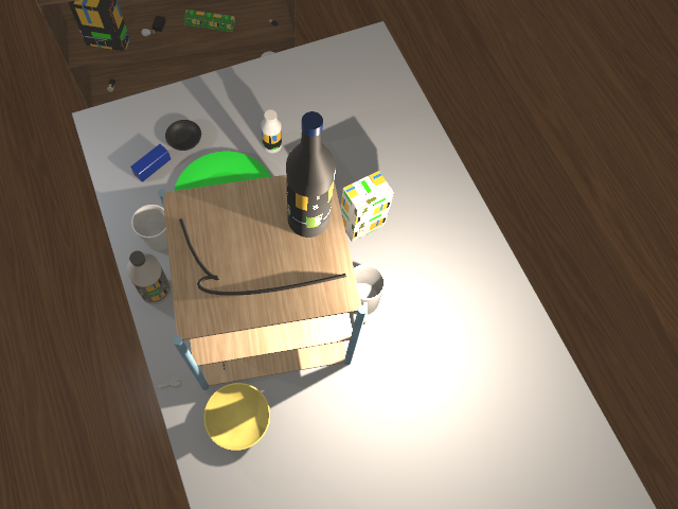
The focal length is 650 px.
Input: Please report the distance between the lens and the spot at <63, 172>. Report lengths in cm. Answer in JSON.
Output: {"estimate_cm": 262}
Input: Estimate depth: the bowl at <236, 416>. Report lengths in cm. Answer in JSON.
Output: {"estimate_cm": 137}
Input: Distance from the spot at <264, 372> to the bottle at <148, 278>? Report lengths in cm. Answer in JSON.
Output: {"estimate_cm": 32}
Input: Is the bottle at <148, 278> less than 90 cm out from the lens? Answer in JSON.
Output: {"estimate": false}
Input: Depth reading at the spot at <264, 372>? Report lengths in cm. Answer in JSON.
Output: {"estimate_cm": 141}
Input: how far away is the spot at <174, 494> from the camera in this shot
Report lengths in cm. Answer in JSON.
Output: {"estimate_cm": 216}
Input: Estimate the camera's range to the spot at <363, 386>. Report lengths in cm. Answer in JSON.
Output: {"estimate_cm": 142}
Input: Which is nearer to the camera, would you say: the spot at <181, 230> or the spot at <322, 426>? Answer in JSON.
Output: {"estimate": "spot at <181, 230>"}
